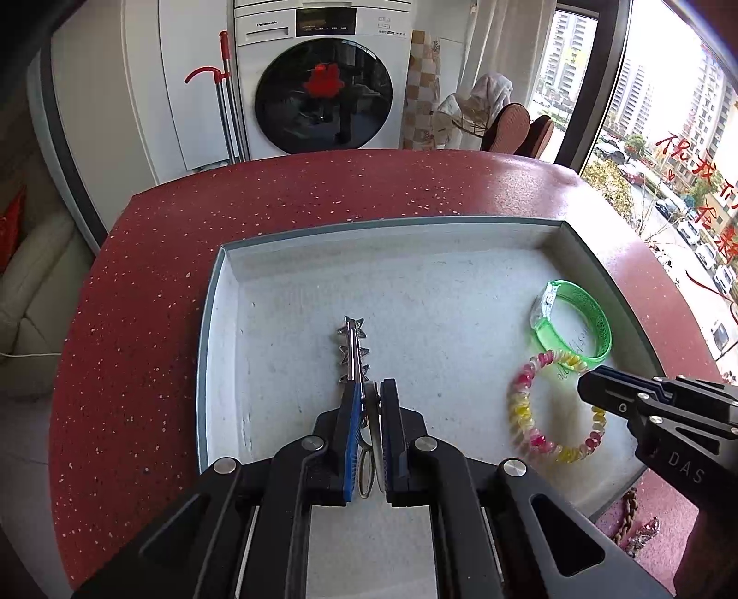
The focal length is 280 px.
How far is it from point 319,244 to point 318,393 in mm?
95

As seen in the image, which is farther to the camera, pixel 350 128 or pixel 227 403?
pixel 350 128

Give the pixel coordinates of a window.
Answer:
(669, 161)

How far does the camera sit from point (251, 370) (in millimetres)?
151

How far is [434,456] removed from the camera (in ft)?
0.237

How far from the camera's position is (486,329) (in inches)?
6.88

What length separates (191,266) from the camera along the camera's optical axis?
20.0 centimetres

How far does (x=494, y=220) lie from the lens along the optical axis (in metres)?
0.200

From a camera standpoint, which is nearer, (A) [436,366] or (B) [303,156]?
(A) [436,366]

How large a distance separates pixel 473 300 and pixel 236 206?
0.775 ft

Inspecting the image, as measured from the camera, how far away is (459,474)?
6.5cm

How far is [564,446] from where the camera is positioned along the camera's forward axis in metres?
0.127

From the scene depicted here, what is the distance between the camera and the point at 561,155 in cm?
73.1

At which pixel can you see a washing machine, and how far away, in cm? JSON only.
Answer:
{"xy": [323, 79], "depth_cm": 70.7}

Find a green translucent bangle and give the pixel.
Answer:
[577, 320]

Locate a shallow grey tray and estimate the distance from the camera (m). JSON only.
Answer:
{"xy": [222, 295], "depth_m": 0.154}

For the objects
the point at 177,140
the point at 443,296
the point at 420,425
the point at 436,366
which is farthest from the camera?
the point at 177,140

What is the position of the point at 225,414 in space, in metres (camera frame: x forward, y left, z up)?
(0.125, 0.075, -0.051)

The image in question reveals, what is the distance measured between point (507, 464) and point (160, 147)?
3.374 ft

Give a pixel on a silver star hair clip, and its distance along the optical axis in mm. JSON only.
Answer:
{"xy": [353, 353], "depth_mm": 154}

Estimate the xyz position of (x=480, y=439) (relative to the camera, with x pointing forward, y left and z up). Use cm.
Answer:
(13.4, -5.8, -6.6)

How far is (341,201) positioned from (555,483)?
0.282 meters

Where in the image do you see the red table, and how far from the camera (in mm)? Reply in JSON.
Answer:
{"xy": [323, 194], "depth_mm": 261}
